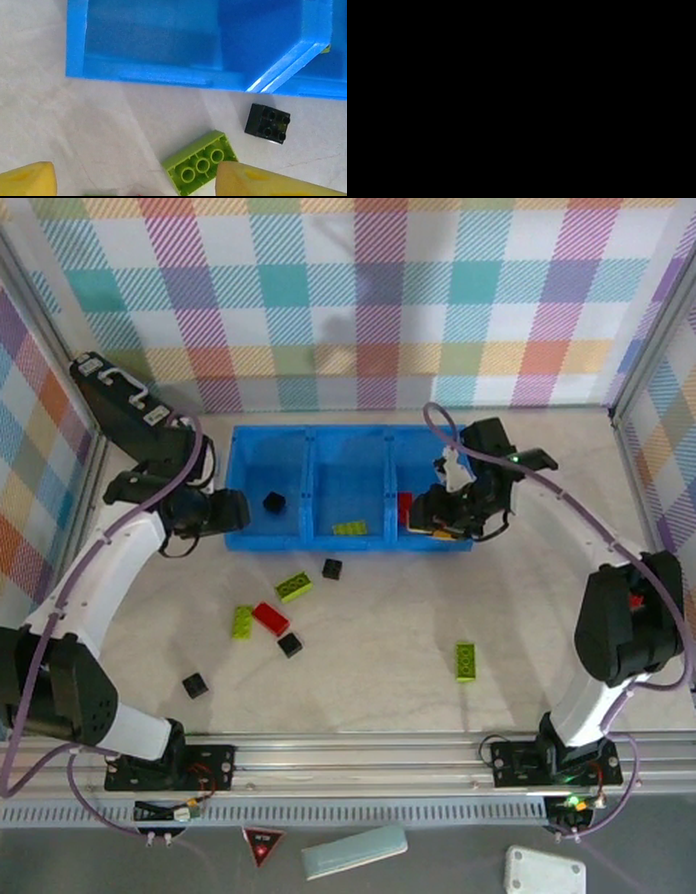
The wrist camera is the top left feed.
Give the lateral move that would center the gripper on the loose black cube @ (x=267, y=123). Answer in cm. Measured sideways from the fingers, the position of the loose black cube @ (x=267, y=123) is 12.9 cm right.
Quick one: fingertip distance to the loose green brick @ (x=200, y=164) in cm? The straight-line distance between the gripper tips and the loose green brick @ (x=200, y=164) is 19.2 cm.
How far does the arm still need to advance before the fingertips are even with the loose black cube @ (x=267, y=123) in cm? The gripper's remaining advance to be level with the loose black cube @ (x=267, y=123) is 15.7 cm.
